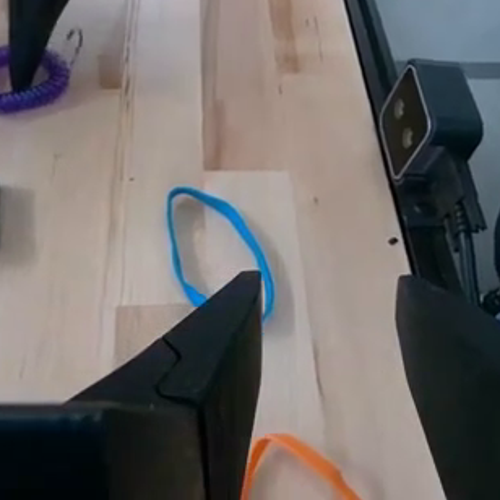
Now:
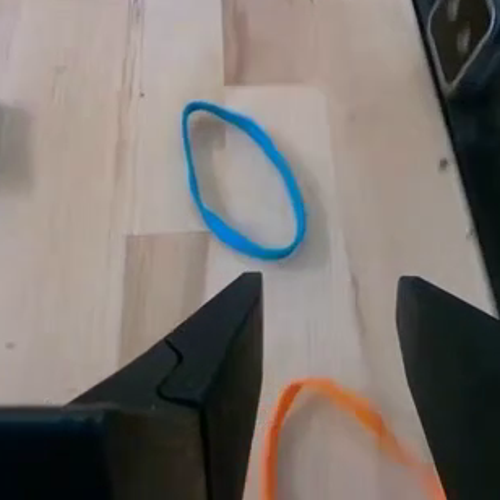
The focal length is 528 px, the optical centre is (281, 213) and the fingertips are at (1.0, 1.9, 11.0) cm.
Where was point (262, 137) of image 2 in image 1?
[236, 218]
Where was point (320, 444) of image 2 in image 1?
[287, 491]
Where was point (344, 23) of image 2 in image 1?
[309, 115]
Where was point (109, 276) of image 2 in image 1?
[101, 344]
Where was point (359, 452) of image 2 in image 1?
[321, 498]
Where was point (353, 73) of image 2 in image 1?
[317, 159]
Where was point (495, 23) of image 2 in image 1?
[431, 130]
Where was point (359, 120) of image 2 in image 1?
[322, 202]
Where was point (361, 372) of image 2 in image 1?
[321, 430]
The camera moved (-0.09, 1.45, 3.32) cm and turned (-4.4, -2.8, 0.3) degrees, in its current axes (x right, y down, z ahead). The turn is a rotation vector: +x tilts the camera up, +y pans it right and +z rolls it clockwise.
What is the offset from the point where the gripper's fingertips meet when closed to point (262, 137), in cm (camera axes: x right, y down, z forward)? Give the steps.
In image 1: (236, 218)
Lens distortion: small
Corrected for the turn = (236, 218) rotated by (4.4, 2.8, -0.3) degrees = (262, 178)
Shift in y = 178 − 137 = 41 px
Pixels from centre = 178 − 213 = -35 px
Depth = (focal length × move down − pixels from centre × move ahead) / shift = (528 × 1.45 − (-35) × 3.32) / 41 = (765.6 − (-116.2)) / 41 = 881.8 / 41 = 21.5 cm
Right of the camera = (x − centre x) × depth / focal length = (262 − 281) × 21.5 / 528 = -0.8 cm
Down from the camera = (y − centre y) × depth / focal length = (137 − 213) × 21.5 / 528 = -3.1 cm
Offset = (right, down, depth) − fingertips = (-0.8, -3.1, 21.5) − (1.0, 1.9, 11.0) = (-1.8, -5.0, 10.5) cm
Between the fingers? no
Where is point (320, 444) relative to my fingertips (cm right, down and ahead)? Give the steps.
In image 1: (287, 491)
Lens distortion: small
Corrected for the turn = (287, 491) rotated by (4.4, 2.8, -0.3) degrees = (313, 441)
Shift in x = 313 − 320 = -7 px, too small to triangulate
Estimated depth ≈ 16.8 cm
Right of the camera = (x − centre x) × depth / focal length = (320 − 281) × 16.8 / 528 = 1.2 cm
Down from the camera = (y − centre y) × depth / focal length = (444 − 213) × 16.8 / 528 = 7.4 cm
Offset = (right, down, depth) − fingertips = (1.2, 7.4, 16.8) − (1.0, 1.9, 11.0) = (0.2, 5.5, 5.8) cm
Between the fingers? no
